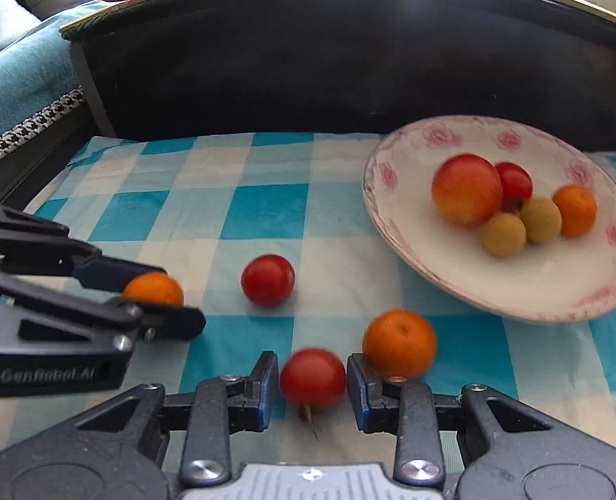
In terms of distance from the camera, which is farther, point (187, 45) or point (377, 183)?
point (187, 45)

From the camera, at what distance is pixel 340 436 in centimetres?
14.6

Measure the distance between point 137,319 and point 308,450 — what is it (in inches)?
3.58

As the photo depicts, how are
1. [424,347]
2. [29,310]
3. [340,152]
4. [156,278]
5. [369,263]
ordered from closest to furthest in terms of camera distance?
[29,310] → [424,347] → [156,278] → [369,263] → [340,152]

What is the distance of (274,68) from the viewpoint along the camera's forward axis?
0.952 feet

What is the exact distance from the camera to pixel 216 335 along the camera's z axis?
18.7cm

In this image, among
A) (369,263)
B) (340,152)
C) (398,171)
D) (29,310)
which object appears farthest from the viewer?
(340,152)

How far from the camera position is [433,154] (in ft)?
0.818

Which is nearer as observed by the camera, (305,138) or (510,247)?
(510,247)

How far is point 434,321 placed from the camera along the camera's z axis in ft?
0.589

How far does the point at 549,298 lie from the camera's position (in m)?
0.164

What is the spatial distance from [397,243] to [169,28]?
299mm

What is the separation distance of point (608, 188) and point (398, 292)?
170mm

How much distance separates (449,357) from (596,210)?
5.33 inches

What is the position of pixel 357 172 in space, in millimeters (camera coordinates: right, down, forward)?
(37, -58, 269)

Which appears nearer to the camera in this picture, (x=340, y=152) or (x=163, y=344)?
(x=163, y=344)

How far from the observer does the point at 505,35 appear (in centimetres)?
21.6

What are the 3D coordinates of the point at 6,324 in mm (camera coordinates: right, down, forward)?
(-90, 20, 80)

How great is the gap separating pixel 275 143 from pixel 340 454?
252 millimetres

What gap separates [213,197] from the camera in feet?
0.878

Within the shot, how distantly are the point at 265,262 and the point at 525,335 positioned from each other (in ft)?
0.469

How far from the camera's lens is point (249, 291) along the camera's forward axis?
0.613 feet

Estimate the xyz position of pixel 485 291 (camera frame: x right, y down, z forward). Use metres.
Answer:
(0.093, 0.021, 0.176)
